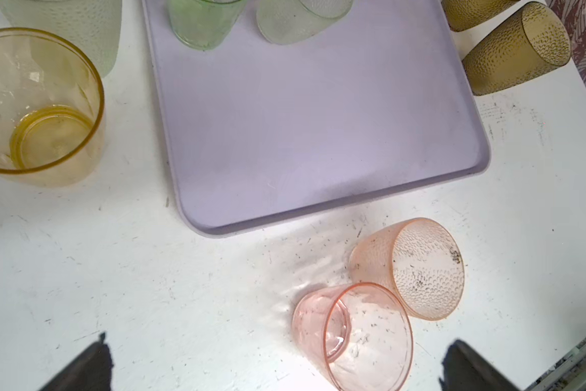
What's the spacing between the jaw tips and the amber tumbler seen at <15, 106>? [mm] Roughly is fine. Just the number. 261
